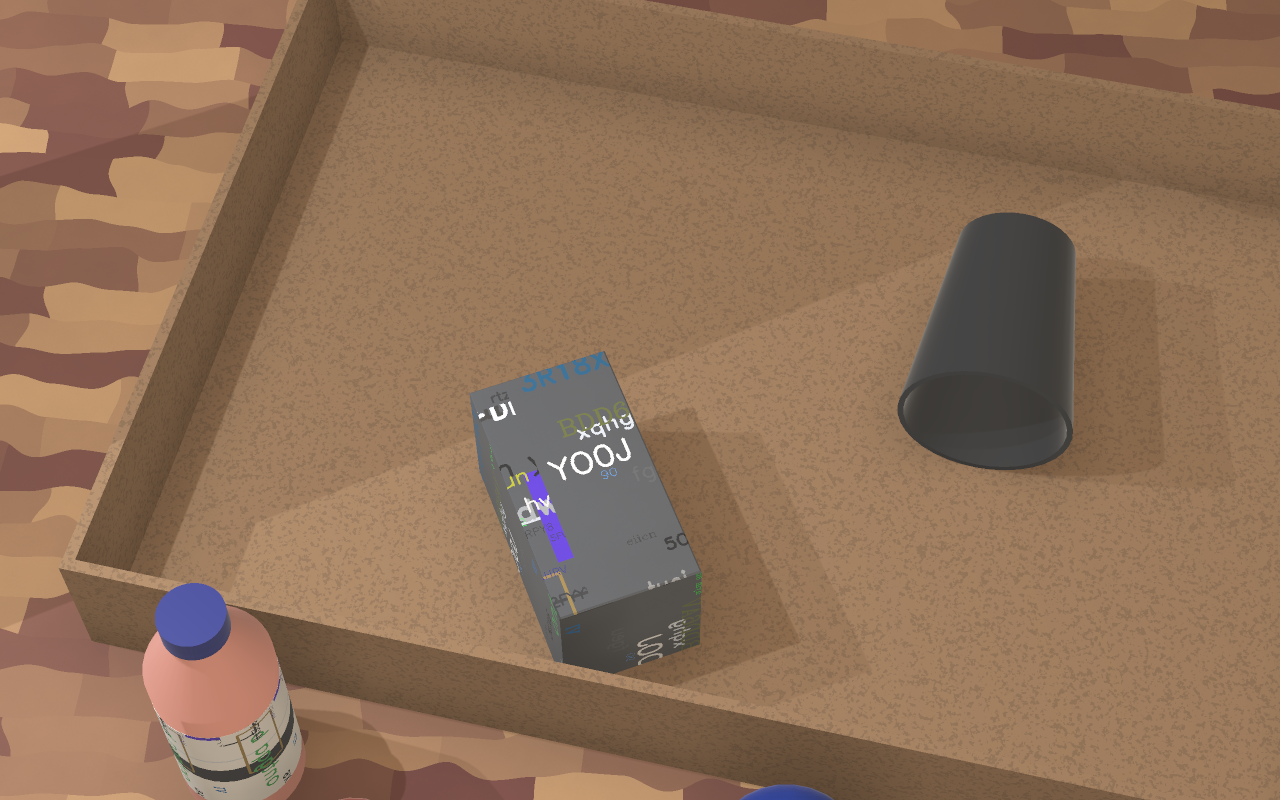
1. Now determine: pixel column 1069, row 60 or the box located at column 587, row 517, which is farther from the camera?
Pixel column 1069, row 60.
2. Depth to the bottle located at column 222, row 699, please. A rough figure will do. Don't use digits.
One hundred centimetres.
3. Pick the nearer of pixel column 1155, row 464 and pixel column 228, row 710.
Pixel column 228, row 710.
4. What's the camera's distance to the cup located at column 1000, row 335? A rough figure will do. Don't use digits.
One hundred thirteen centimetres.
